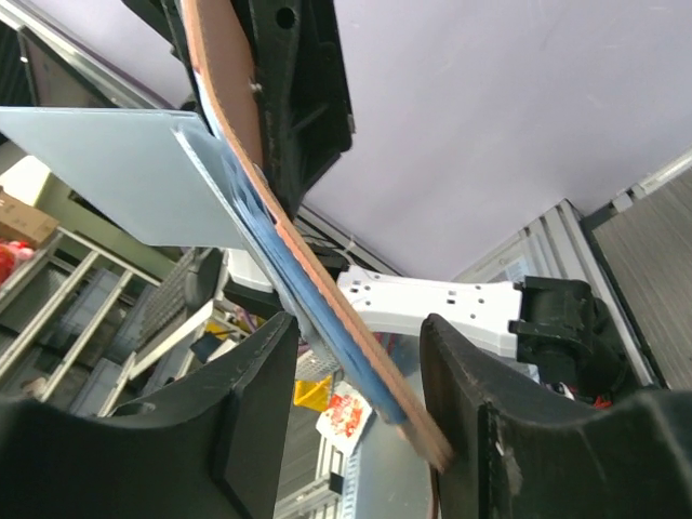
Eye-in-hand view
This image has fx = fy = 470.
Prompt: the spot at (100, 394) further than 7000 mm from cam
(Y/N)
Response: N

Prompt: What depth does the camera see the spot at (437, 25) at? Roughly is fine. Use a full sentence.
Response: Relative to the camera, the spot at (437, 25) sits at a depth of 574 mm.

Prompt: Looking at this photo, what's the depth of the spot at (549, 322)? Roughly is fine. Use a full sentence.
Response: The z-distance from the camera to the spot at (549, 322) is 416 mm.

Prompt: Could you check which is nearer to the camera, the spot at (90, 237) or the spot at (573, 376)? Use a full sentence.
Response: Between the spot at (90, 237) and the spot at (573, 376), the one more in the foreground is the spot at (573, 376).

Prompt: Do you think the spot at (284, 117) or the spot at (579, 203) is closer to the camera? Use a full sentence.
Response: In the depth comparison of the spot at (284, 117) and the spot at (579, 203), the closer one is the spot at (284, 117).

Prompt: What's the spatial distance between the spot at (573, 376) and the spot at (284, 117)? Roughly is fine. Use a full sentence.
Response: The distance separating the spot at (573, 376) and the spot at (284, 117) is roughly 385 mm.

